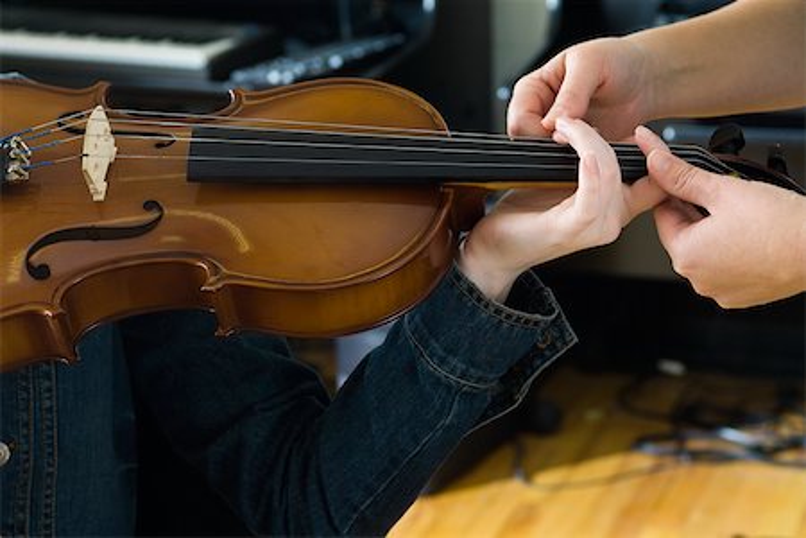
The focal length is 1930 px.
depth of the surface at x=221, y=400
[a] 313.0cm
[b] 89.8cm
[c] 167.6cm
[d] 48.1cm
[b] 89.8cm
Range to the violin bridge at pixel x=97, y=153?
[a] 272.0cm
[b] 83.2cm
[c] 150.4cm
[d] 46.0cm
[b] 83.2cm
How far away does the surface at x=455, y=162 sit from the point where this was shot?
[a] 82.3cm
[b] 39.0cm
[a] 82.3cm
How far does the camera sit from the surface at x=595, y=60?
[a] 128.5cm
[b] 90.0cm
[b] 90.0cm
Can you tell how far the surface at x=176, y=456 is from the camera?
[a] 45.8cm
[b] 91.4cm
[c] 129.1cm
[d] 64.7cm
[b] 91.4cm
